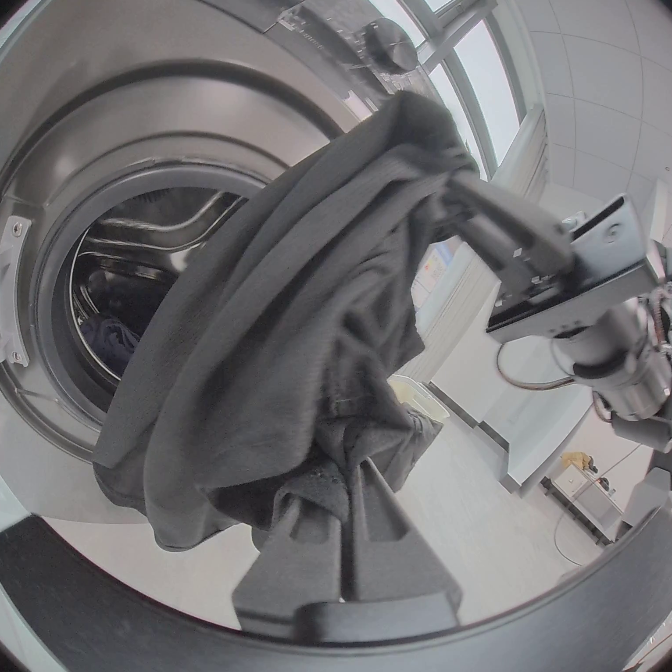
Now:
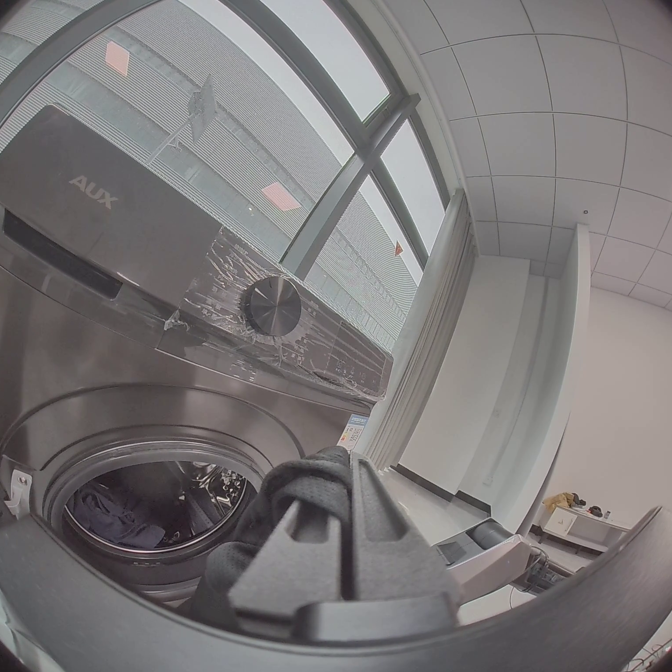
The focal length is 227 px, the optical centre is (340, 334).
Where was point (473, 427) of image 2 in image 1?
[511, 359]
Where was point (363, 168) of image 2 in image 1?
[434, 55]
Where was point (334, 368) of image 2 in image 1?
hidden
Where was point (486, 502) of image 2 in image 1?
[506, 439]
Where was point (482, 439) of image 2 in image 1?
[517, 375]
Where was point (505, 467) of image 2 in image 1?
[533, 409]
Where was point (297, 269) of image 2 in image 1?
hidden
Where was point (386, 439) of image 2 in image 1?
[425, 351]
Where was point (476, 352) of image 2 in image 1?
hidden
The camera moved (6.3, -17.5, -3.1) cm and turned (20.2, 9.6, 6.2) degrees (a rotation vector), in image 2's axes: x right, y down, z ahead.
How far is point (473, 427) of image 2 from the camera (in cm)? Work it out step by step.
Same point in image 1: (511, 359)
Lens distortion: too large to triangulate
Estimated depth: about 205.8 cm
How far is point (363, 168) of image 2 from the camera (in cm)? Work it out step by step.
Same point in image 1: (434, 55)
Lens distortion: too large to triangulate
Estimated depth: about 109.2 cm
